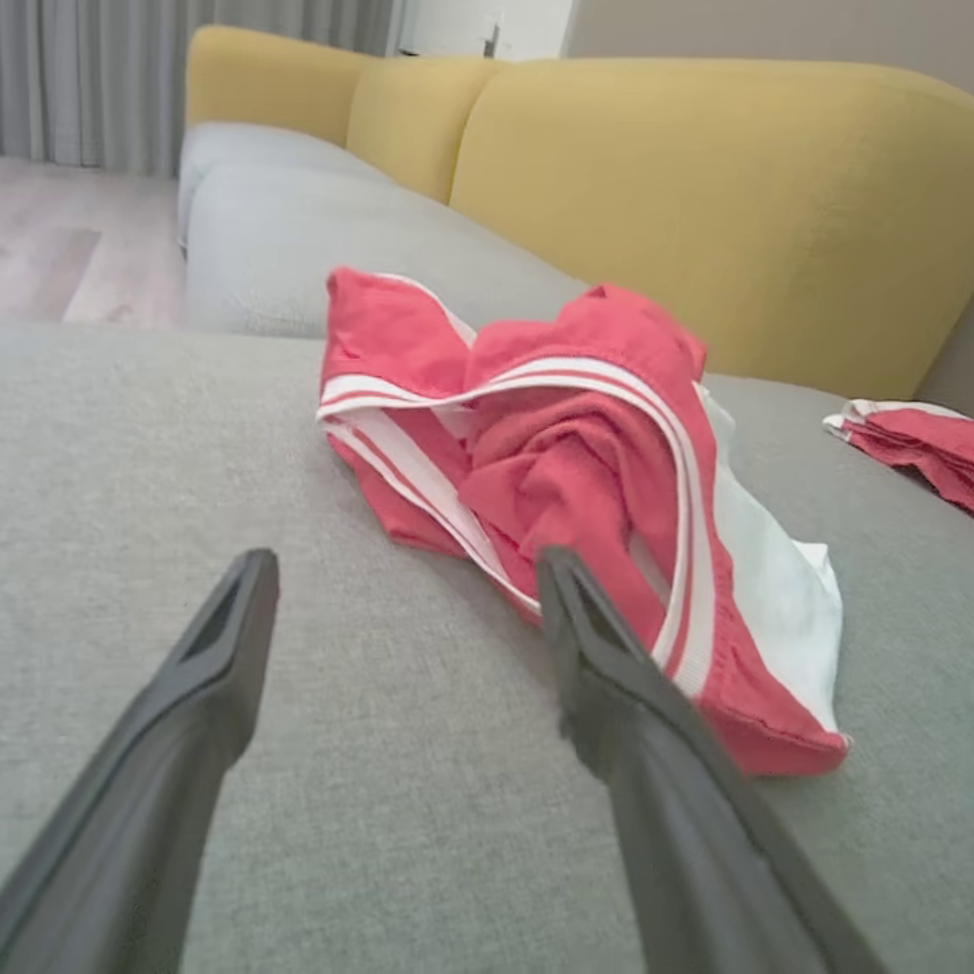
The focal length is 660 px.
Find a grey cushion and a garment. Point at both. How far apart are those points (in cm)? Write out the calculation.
Grey cushion: pixel (286, 225), depth ≈ 85.7 cm
Garment: pixel (532, 434), depth ≈ 22.3 cm
Difference in the image plane ≈ 40.3 cm
Depth difference = 85.7 - 22.3 = 63.4 cm
Total distance = sqrt(difference in the image plane^2 + depth difference^2) = sqrt(40.3^2 + 63.4^2) = 75.1 cm
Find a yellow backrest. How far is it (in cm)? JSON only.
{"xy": [778, 191], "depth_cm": 72.0}
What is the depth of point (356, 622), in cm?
21.7
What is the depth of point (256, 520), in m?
0.25
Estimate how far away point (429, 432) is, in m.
0.25
